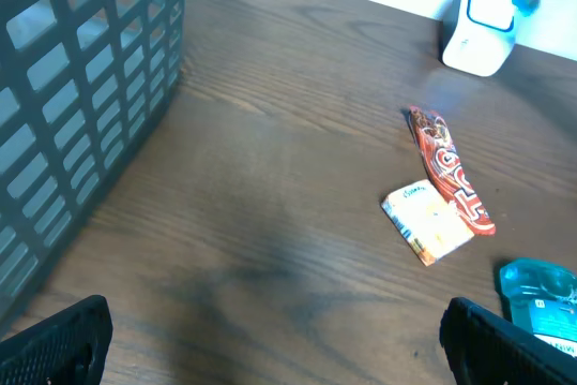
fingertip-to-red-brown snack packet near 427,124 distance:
38.5cm
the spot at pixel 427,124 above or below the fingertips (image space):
above
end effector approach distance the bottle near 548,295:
16.7cm
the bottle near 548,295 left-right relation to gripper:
right
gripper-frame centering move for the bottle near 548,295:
right by 24.6cm; down by 14.5cm
